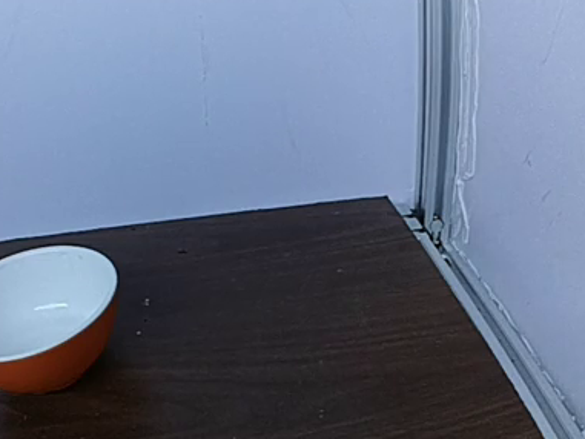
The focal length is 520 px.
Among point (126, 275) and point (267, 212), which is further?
point (267, 212)

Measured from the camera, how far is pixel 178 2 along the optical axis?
40.4 cm

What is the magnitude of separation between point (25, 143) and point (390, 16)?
34.9 cm

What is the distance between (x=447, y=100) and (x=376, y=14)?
0.097 metres

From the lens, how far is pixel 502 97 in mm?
371

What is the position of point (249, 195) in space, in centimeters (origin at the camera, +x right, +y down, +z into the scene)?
(-4.0, -2.2, 48.7)

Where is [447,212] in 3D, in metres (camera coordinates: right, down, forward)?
(0.150, -0.007, 0.490)

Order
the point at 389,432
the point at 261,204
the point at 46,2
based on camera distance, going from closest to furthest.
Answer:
the point at 389,432 < the point at 46,2 < the point at 261,204

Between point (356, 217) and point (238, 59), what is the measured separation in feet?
0.570

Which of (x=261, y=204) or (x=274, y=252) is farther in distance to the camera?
(x=261, y=204)

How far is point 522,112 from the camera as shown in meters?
0.346

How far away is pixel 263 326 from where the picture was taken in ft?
1.097

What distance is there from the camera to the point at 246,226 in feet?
1.508

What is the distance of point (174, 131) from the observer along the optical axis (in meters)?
0.452

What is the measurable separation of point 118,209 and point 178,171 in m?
0.069

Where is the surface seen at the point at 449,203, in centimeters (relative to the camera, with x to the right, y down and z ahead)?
(15.1, -1.6, 48.8)

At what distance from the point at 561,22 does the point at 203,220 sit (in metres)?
0.340

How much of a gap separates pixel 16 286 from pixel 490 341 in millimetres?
316

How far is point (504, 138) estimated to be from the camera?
0.380 meters

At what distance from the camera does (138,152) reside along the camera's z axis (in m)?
0.454

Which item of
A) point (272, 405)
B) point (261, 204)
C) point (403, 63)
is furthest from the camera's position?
point (261, 204)

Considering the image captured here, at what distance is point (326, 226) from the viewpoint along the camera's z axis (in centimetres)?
45.3
